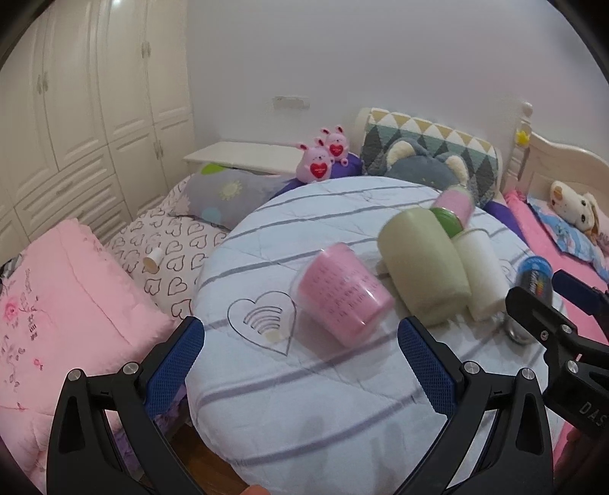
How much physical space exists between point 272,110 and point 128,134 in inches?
39.14

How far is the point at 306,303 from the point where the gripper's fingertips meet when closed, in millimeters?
51

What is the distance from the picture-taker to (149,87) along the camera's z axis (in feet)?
3.525

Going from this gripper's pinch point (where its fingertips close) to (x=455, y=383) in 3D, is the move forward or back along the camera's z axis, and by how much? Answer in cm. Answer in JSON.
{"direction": "back", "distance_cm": 7.5}

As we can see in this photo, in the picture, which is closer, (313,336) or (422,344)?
(422,344)

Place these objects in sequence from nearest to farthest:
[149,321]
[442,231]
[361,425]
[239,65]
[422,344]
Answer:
[422,344], [361,425], [442,231], [149,321], [239,65]

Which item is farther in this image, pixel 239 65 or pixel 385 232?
pixel 239 65

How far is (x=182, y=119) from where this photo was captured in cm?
145.9

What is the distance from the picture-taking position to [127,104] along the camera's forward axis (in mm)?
1002

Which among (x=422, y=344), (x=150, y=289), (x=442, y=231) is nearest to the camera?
(x=422, y=344)

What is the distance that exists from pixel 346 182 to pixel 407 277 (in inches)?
10.54

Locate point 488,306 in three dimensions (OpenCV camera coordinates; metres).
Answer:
(0.184, 0.055, 0.168)

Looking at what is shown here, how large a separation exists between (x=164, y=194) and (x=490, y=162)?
2.093m

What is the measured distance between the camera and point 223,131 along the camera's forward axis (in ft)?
4.951

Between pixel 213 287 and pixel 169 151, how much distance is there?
5.727ft

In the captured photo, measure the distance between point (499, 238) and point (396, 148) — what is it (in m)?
0.663

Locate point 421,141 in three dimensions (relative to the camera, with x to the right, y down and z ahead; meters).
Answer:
(0.524, -0.466, 0.835)

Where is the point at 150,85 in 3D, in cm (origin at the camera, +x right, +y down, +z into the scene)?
(-103.4, -113.9, 107.1)

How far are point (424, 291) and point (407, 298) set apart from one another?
0.020m

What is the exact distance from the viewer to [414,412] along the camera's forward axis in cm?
13.2

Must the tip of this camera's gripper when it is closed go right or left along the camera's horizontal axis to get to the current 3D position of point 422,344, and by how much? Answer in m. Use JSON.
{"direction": "right", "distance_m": 0.050}

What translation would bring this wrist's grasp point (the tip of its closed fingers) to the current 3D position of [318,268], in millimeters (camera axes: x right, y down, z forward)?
(15, -21, 47)

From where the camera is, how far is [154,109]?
1204 millimetres

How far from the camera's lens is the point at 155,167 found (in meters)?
1.431

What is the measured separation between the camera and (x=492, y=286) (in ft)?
0.562

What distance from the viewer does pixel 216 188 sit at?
3.374 ft

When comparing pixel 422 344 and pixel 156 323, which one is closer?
pixel 422 344
